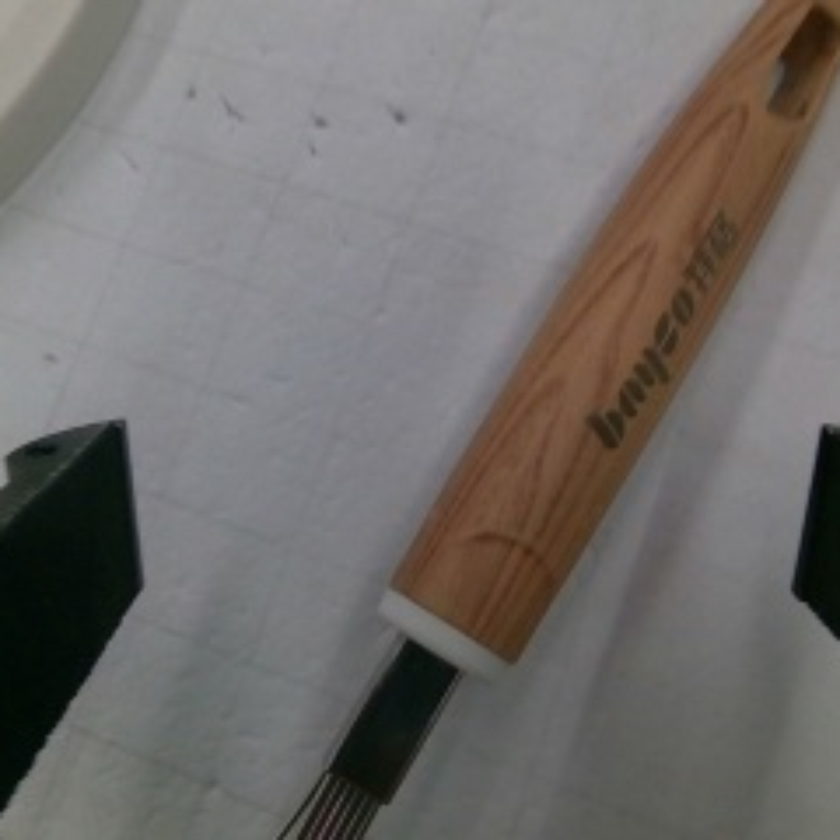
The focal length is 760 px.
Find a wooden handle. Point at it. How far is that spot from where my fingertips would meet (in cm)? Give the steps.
Where the fingertips would meet: pixel (457, 470), depth ≈ 11.4 cm
Wooden handle: pixel (610, 351), depth ≈ 10.5 cm
Ahead = object depth - fingertip depth = 10.5 - 11.4 = -0.9 cm
Right of the fingertips ≈ 2.1 cm
Down from the fingertips ≈ -1.7 cm
Distance = sqrt(ahead^2 + right^2 + down^2) = sqrt((-0.9)^2 + 2.1^2 + (-1.7)^2) = 2.8 cm
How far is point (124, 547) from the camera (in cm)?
9.4
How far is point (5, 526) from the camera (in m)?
0.07
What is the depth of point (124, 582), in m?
0.10
